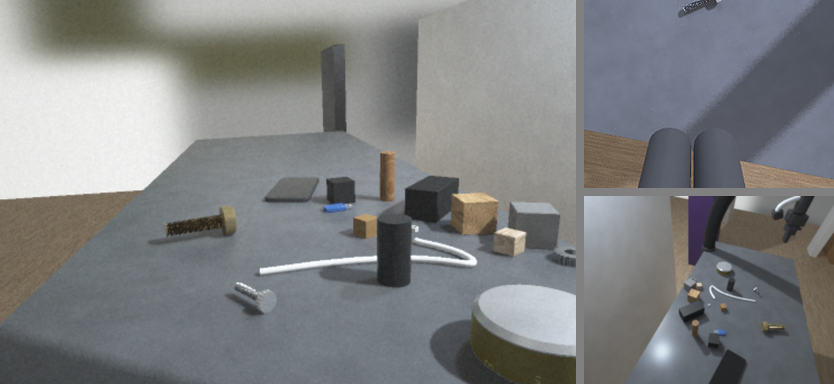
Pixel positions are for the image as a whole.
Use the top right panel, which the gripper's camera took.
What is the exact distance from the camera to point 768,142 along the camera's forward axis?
43.9 centimetres

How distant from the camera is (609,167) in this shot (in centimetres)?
161.0

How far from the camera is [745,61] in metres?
0.378

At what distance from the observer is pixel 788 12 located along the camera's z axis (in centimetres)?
35.2

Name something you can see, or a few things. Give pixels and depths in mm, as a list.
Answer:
- bolt (703, 0): 328 mm

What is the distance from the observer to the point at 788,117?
16.55 inches

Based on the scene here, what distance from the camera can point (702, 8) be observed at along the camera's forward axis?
0.344 metres
